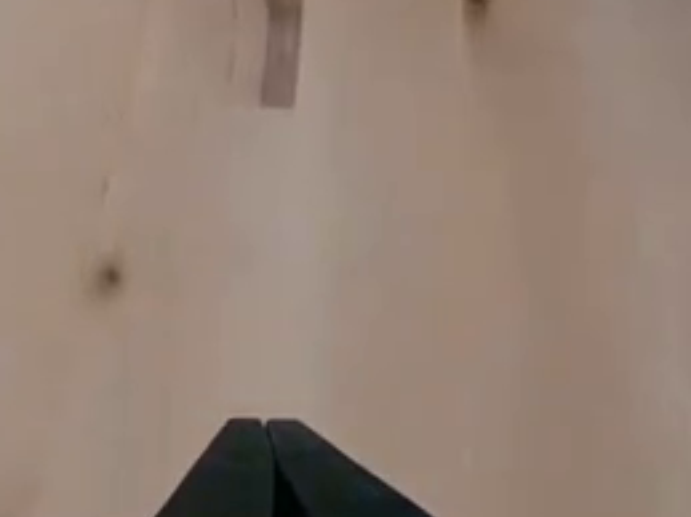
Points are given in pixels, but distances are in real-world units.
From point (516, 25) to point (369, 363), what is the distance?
5.00 inches

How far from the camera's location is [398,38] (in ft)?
0.863

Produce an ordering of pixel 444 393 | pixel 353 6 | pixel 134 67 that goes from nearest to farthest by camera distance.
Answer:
pixel 444 393 → pixel 134 67 → pixel 353 6

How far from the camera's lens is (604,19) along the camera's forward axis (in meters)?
0.281

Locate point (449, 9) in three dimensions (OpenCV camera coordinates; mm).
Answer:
(29, -74, 273)

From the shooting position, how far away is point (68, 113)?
0.742 feet

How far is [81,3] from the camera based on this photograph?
0.825ft

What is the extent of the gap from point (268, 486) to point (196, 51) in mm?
186

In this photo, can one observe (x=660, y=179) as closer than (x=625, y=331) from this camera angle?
No

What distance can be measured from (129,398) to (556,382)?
0.314 feet

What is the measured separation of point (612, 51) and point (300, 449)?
8.34 inches

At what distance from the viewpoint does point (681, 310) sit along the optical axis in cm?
22.2

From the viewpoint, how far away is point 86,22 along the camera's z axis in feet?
0.812

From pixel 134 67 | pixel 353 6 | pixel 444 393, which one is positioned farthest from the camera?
pixel 353 6

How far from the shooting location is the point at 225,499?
7.9 centimetres

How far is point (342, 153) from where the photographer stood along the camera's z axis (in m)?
0.233

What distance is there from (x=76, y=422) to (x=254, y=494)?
0.109 m

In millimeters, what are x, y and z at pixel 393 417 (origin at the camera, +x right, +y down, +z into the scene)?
(10, 35, 191)

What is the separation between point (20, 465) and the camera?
0.169 metres

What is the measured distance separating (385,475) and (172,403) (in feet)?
0.157

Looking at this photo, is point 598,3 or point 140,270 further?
point 598,3

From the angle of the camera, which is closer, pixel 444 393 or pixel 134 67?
pixel 444 393

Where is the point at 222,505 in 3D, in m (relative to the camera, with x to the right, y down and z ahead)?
(-0.011, 0.023, 0.077)
